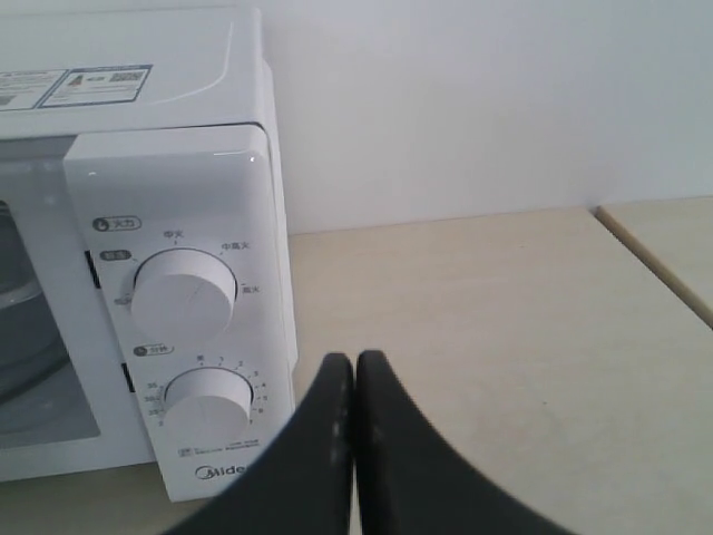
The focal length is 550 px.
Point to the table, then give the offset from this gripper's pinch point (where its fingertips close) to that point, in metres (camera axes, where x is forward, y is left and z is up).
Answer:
(657,255), offset (0.510, -0.345, 0.018)

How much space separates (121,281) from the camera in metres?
0.26

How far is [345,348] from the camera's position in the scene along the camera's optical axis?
1.667ft

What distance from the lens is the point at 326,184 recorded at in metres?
0.64

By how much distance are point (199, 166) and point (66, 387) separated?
0.844 feet

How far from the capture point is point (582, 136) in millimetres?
658

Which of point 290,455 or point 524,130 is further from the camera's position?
point 524,130

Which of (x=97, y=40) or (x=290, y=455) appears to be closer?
(x=290, y=455)

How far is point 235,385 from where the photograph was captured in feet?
0.98

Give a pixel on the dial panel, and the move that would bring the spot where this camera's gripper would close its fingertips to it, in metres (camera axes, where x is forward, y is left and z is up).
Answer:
[184,297], offset (0.130, 0.077, 0.007)

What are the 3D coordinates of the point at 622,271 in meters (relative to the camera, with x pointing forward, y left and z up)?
(0.607, -0.294, -0.031)

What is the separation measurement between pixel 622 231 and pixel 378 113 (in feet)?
1.12

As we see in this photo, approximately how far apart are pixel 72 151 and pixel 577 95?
1.816 feet

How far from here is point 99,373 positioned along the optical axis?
29.6cm

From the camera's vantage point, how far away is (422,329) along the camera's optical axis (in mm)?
529

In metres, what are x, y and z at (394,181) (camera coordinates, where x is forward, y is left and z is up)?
(0.655, -0.048, 0.074)

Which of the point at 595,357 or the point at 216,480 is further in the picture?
the point at 595,357

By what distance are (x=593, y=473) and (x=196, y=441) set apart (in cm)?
27.8

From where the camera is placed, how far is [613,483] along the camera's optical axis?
0.39m
